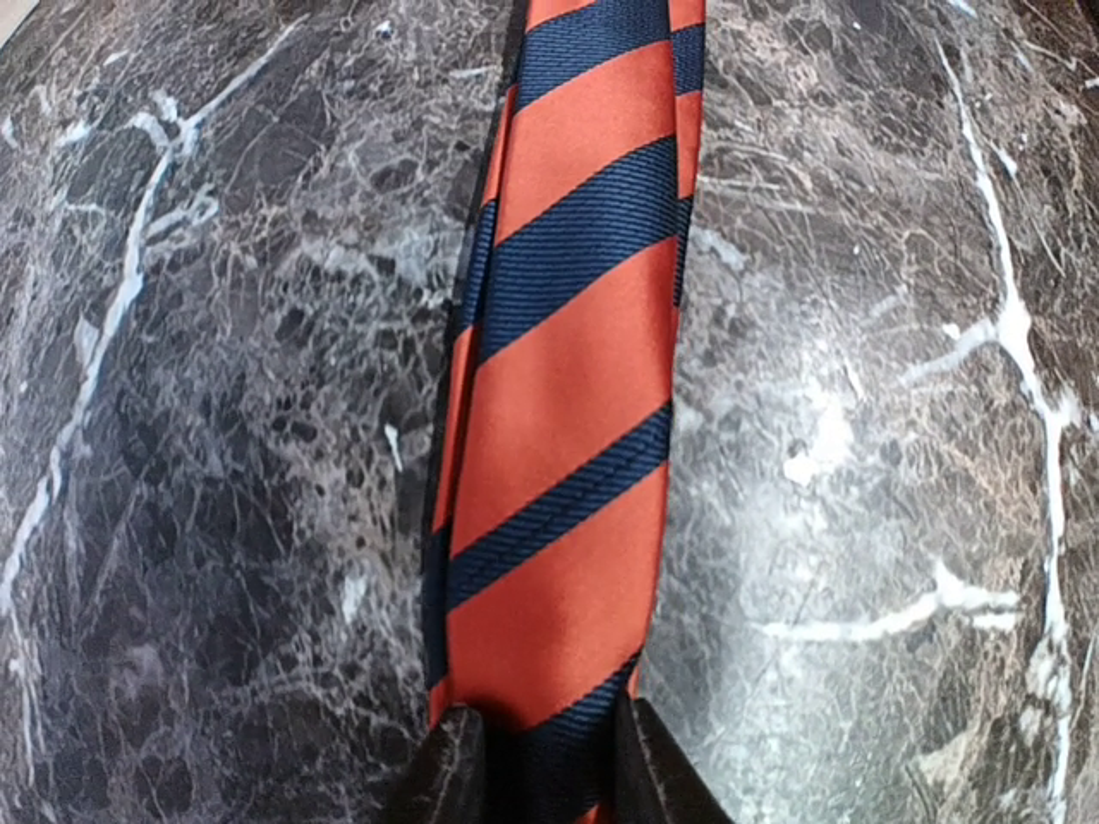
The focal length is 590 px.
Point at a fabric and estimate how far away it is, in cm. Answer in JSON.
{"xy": [543, 553], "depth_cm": 9.4}
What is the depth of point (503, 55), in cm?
12.6
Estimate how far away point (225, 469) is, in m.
0.106
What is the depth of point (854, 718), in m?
0.097
